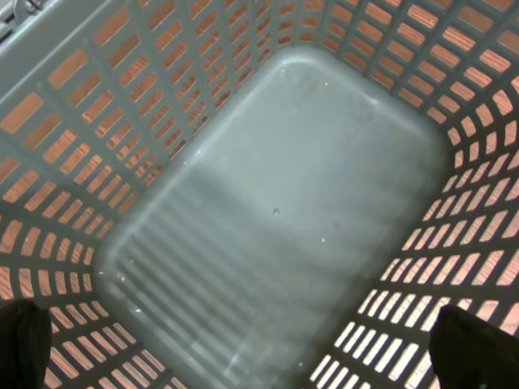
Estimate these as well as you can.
### How far left or right should I steer the arm to line up with the grey plastic basket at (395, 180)? Answer in a sentence.
The off-center distance of the grey plastic basket from the gripper centerline is 170 millimeters to the right.

### how far do the fingers have to go forward to get to the grey plastic basket
Answer in a sentence.
Ignoring sideways offset, the grey plastic basket is ahead of the fingertips along the gripper's pointing direction by 309 millimeters.

